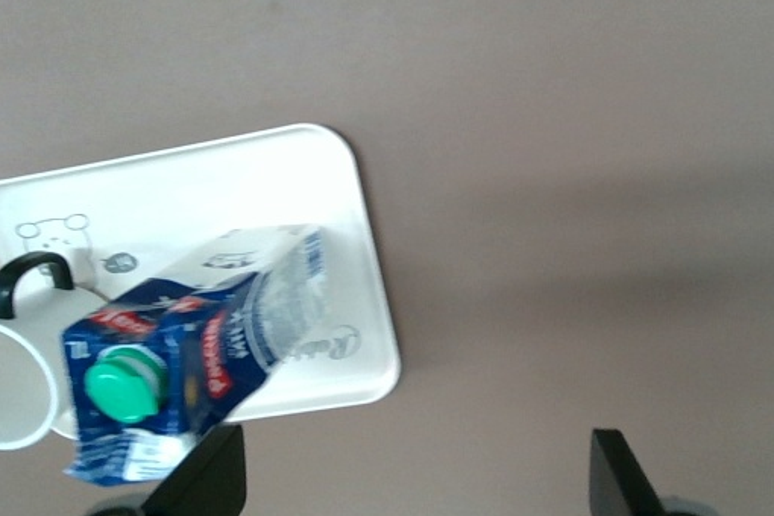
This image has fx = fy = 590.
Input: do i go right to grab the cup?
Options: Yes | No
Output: No
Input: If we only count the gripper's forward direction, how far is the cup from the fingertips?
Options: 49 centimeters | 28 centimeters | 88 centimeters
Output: 28 centimeters
